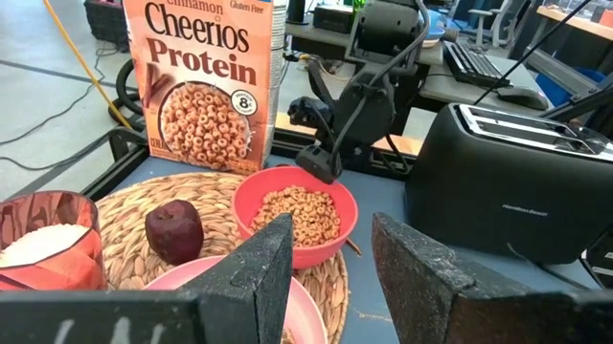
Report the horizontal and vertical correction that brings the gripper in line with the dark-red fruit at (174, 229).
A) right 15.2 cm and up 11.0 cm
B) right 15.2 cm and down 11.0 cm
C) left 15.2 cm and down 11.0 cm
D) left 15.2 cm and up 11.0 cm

C) left 15.2 cm and down 11.0 cm

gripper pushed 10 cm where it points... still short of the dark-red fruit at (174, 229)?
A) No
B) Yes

B) Yes

